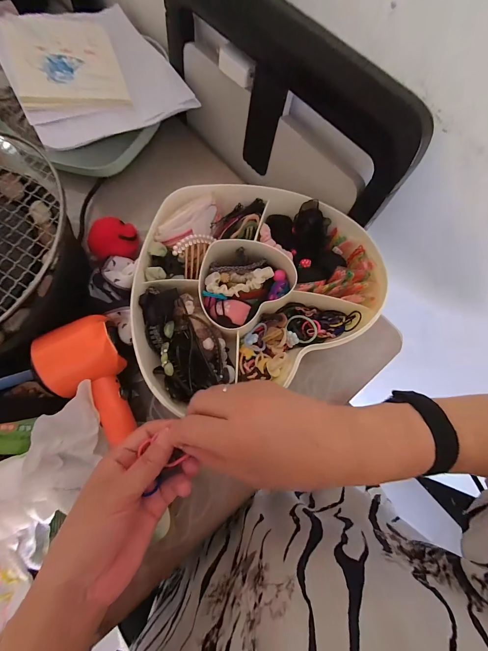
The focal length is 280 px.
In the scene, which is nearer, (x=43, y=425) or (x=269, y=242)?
(x=43, y=425)

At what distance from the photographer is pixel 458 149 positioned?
242mm

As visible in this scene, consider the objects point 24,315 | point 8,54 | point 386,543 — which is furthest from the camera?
point 8,54

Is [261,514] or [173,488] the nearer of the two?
[173,488]

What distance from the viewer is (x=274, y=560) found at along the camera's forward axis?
222mm

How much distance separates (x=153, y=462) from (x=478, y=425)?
0.953 feet

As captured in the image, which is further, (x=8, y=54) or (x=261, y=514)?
(x=8, y=54)

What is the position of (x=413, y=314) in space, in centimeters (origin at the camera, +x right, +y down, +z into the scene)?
(25.7, -1.7, 41.9)

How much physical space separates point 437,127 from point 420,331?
0.914 feet

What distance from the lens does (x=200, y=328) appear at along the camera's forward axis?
0.304 metres

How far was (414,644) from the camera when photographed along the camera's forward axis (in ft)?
0.488

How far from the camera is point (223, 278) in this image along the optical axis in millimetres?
320

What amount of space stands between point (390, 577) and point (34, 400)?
0.361 metres

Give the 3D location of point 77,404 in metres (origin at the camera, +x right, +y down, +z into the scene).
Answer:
(-0.166, 0.079, 0.276)

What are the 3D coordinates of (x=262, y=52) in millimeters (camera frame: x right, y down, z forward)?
(20, -295, 298)

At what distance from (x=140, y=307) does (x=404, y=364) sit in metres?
0.428

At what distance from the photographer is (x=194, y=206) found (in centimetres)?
33.0

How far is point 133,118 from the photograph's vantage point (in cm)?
37.4

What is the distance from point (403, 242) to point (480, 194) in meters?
0.089

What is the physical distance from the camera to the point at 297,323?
34.0 cm

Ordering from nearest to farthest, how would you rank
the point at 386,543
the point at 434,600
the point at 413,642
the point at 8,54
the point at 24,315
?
the point at 413,642, the point at 434,600, the point at 386,543, the point at 24,315, the point at 8,54

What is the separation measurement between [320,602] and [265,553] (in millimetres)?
61

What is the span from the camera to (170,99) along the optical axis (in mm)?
385
